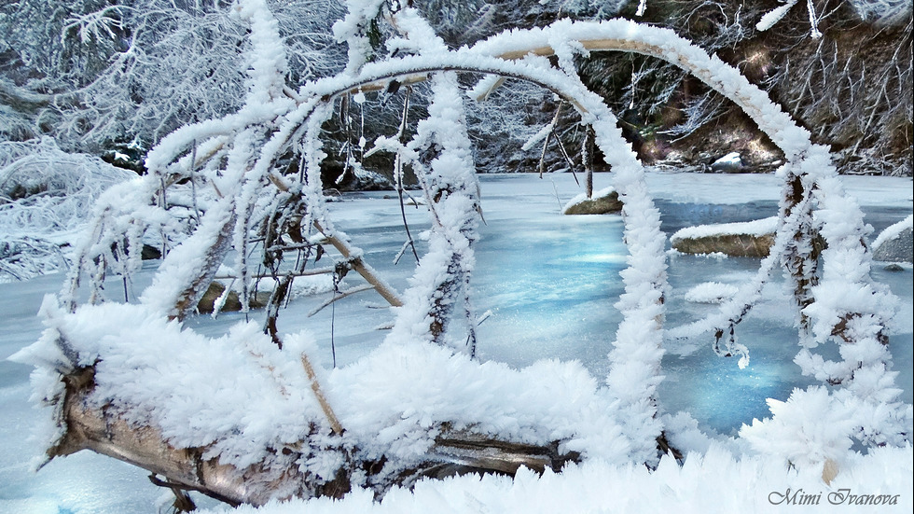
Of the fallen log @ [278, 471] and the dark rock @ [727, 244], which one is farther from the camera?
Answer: the dark rock
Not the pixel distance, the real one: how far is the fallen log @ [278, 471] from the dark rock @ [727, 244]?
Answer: 338.5 cm
